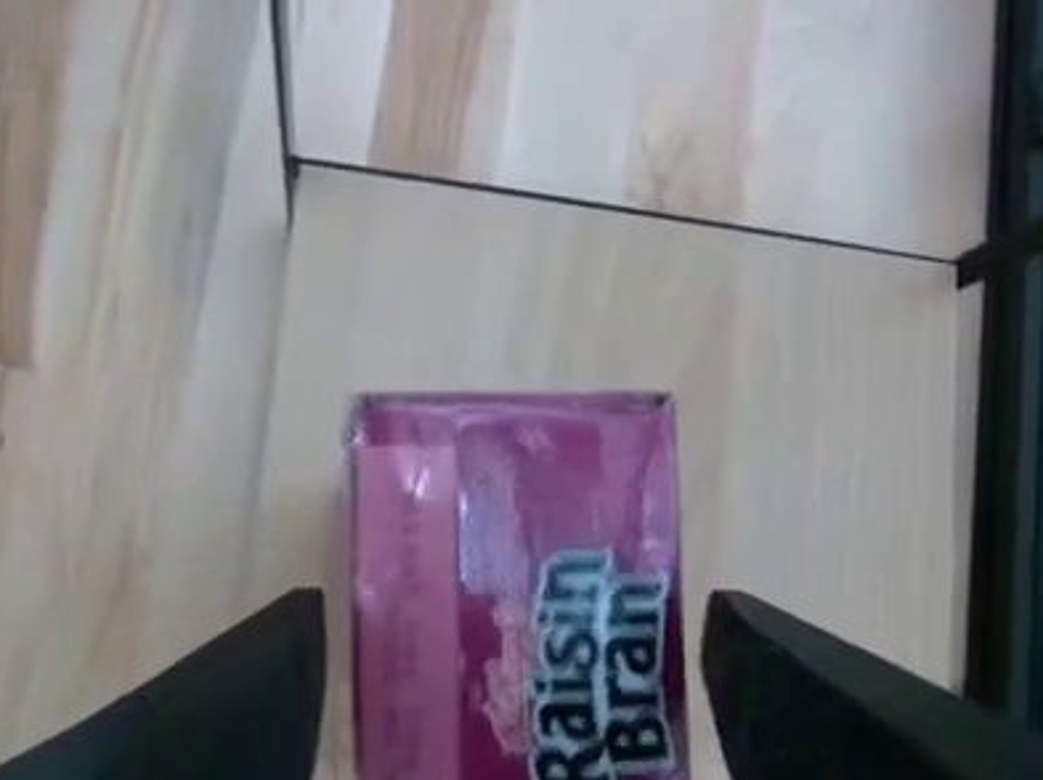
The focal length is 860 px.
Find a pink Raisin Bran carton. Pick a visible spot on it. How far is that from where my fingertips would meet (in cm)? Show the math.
Where the fingertips would meet: at (515, 627), depth ≈ 10.9 cm
Pink Raisin Bran carton: at (521, 746), depth ≈ 9.5 cm
Ahead = object depth − fingertip depth = 9.5 − 10.9 = -1.4 cm
Right of the fingertips ≈ -0.1 cm
Down from the fingertips ≈ 1.1 cm
Distance = √(ahead² + right² + down²) = √((-1.4)² + (-0.1)² + 1.1²) = 1.8 cm
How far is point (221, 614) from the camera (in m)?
0.256
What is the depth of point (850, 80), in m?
0.310
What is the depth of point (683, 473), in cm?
23.7
